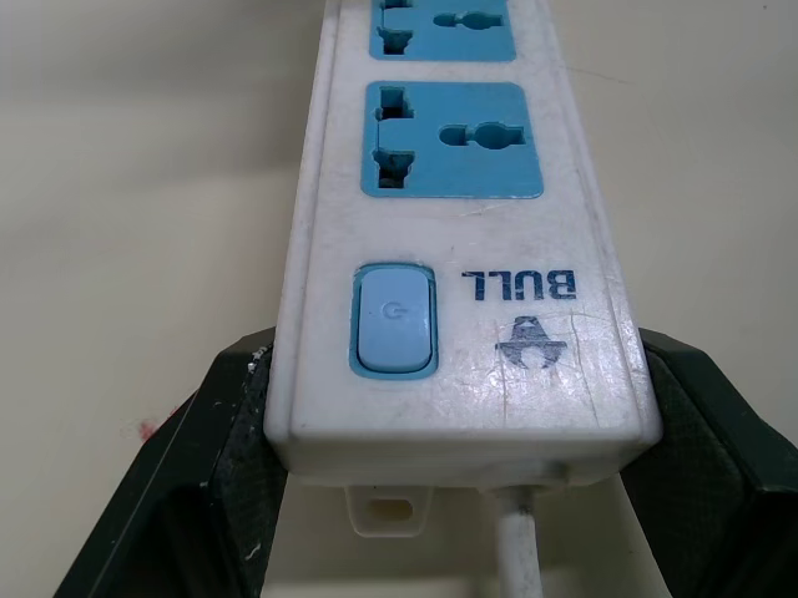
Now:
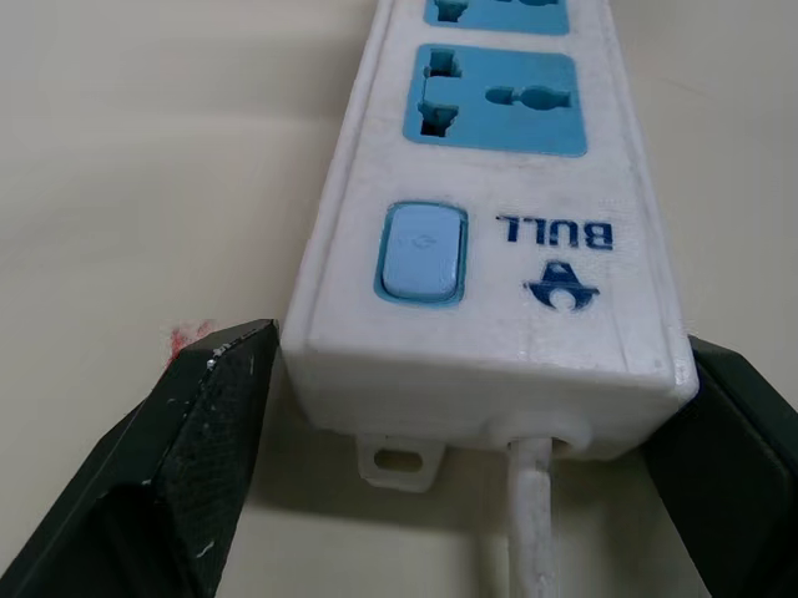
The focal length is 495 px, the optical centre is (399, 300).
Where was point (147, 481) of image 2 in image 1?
on the gripper
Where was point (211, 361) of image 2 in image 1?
on the gripper
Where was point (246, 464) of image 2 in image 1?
on the gripper
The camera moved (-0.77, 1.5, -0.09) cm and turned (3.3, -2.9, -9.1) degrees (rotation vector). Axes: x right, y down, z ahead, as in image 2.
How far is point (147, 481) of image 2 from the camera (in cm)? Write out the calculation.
Match in image 1: it moves with the camera, so can't triangulate
Depth by eye ≈ 5.6 cm
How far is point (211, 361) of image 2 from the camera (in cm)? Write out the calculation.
Match in image 1: it moves with the camera, so can't triangulate
Depth by eye ≈ 7.1 cm
